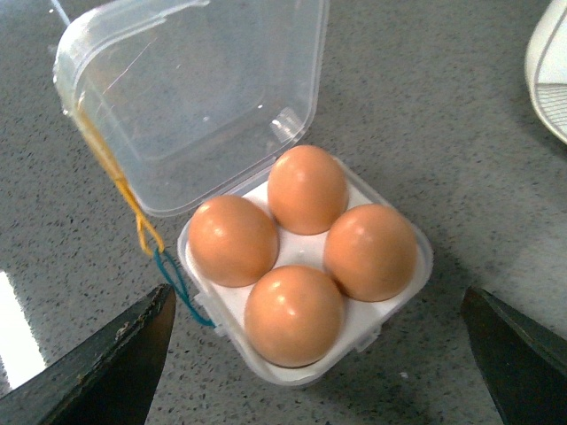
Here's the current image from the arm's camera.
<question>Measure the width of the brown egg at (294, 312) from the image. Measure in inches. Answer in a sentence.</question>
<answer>The true width of the brown egg at (294, 312) is 1.5 inches.</answer>
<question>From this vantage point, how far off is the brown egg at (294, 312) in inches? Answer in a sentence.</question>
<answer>The depth of the brown egg at (294, 312) is 5.2 inches.</answer>
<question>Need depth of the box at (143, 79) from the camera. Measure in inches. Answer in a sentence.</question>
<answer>The estimated depth of the box at (143, 79) from the camera is 5.2 inches.</answer>
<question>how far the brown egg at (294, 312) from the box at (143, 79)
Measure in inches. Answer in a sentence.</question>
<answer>Measured point to point, the brown egg at (294, 312) and the box at (143, 79) are 4.1 inches apart.</answer>
